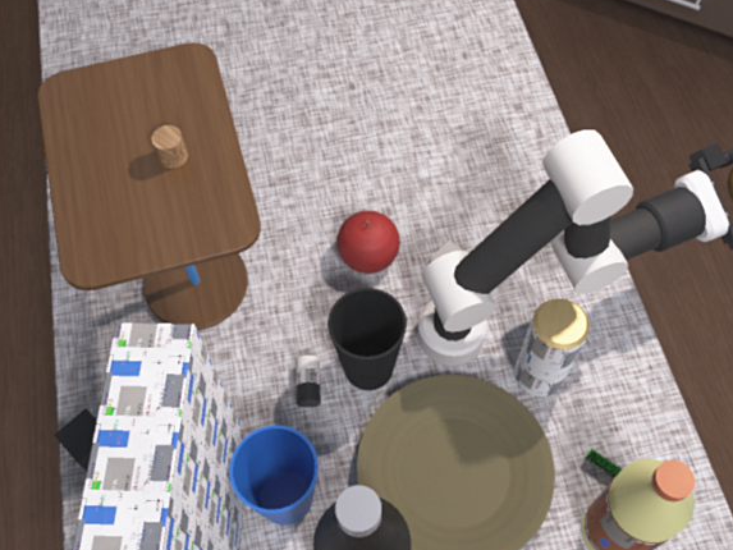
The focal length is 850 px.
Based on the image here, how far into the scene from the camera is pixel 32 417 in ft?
6.152

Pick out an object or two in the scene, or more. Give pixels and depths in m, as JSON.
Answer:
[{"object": "plate", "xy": [459, 470], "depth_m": 0.867}, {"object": "cup", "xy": [275, 473], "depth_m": 0.868}, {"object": "bottle", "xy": [638, 510], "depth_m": 0.699}]

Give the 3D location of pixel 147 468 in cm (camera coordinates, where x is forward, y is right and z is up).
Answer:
(56.9, -14.7, -13.0)

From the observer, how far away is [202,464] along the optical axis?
65.9 centimetres

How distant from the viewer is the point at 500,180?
1.040 meters

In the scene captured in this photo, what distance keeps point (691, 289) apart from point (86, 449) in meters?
1.562

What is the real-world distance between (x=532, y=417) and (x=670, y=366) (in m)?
1.156

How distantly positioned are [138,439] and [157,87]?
363 millimetres

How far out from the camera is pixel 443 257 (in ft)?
2.736

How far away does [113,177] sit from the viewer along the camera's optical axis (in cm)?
74.7

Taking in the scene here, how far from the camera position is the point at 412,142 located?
1.070m

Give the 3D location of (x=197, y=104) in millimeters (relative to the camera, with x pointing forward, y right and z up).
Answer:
(785, -157, 158)

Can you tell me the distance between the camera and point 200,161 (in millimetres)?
753

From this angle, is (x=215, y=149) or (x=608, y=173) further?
(x=215, y=149)

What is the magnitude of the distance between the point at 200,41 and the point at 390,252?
1.463ft

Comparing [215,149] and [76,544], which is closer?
[76,544]

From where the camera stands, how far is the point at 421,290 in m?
0.970

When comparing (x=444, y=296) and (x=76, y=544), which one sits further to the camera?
(x=444, y=296)
